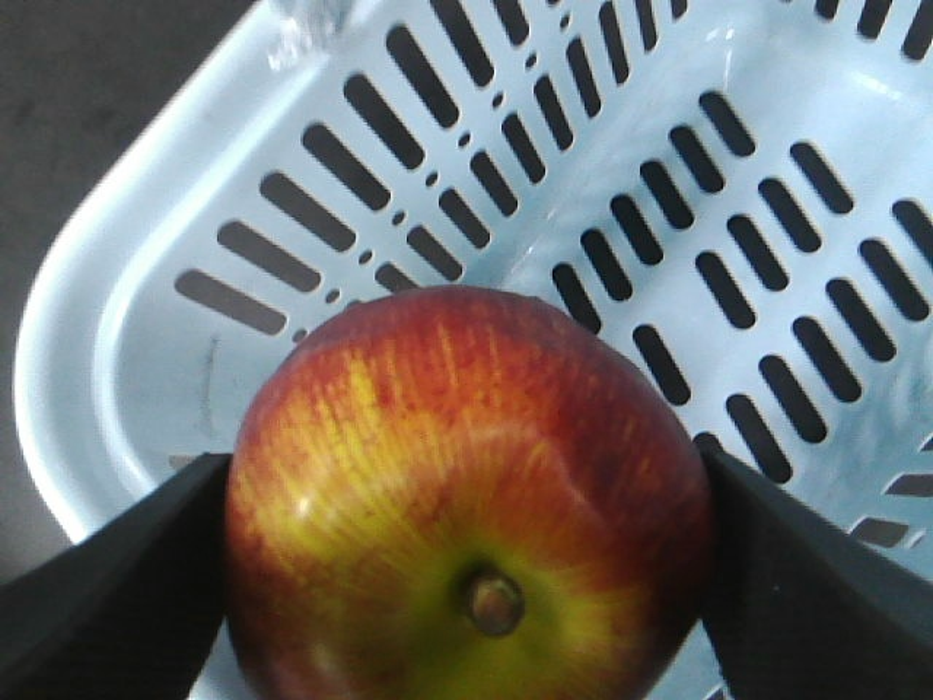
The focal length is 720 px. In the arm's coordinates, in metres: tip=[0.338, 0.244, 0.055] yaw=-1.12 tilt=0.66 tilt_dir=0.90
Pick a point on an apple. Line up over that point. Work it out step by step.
Apple: at (467, 496)
Spot straight below the gripper: (464, 519)
Offset right in the picture ≈ 0.011 m
Offset up in the picture ≈ 0.004 m
Picture right, in the arm's axes = (cos(yaw), sin(yaw)) = (cos(-1.12), sin(-1.12)) = (0.436, -0.900)
Picture up, in the arm's axes = (-sin(yaw), cos(yaw)) = (0.900, 0.436)
Move = offset right × picture right + offset up × picture up = 0.011 × (0.436, -0.900) + 0.004 × (0.900, 0.436) = (0.008, -0.008) m
Goal = tip + move = (0.338, 0.244) + (0.008, -0.008) = (0.346, 0.236) m
Distance to move = √(0.008² + (-0.008)²) = 0.011 m
Lined up before moving (within 0.02 m)? 0.011 < 0.02, so yes
